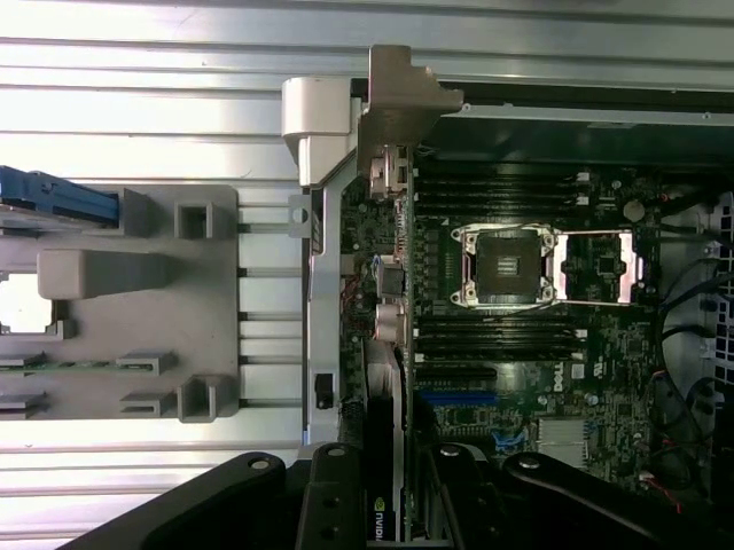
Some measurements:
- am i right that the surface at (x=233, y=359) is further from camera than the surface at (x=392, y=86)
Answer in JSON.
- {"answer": true}
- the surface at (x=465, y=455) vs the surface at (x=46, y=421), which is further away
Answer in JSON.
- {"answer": "surface at (x=46, y=421)"}
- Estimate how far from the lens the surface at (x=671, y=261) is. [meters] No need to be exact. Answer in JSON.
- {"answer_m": 0.42}
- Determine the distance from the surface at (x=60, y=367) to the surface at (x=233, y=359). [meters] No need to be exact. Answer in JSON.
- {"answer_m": 0.14}
